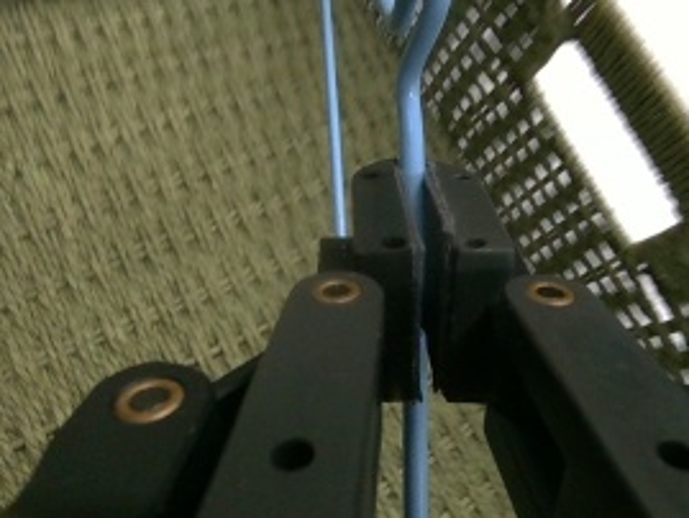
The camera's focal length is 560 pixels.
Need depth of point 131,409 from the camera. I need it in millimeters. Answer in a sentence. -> The estimated depth of point 131,409 from the camera is 63 millimeters.
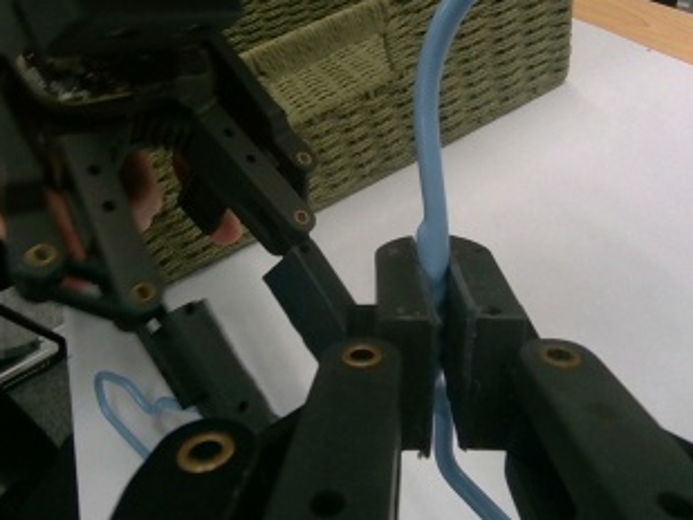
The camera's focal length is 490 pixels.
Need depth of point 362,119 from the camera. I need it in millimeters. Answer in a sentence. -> The estimated depth of point 362,119 from the camera is 327 millimeters.
